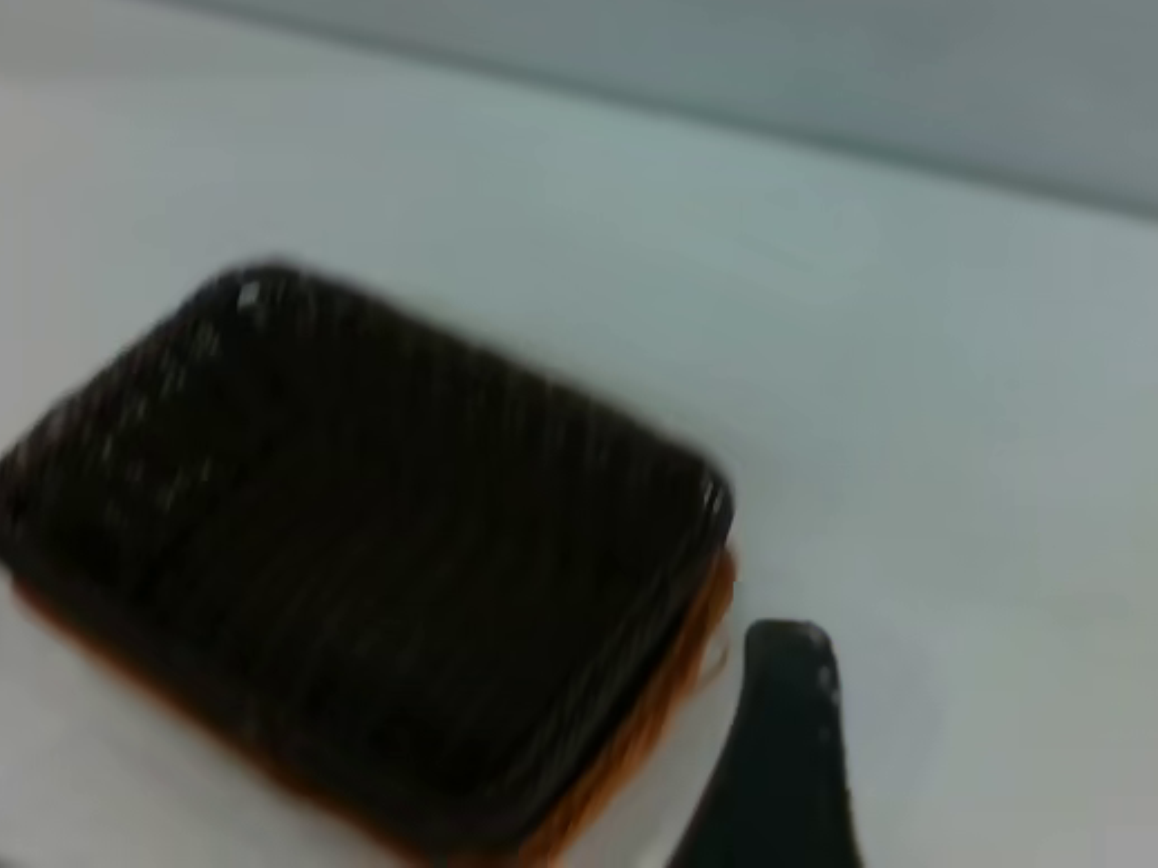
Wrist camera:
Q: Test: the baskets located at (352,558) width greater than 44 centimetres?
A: No.
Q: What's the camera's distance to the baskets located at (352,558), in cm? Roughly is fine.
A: Approx. 69 centimetres.
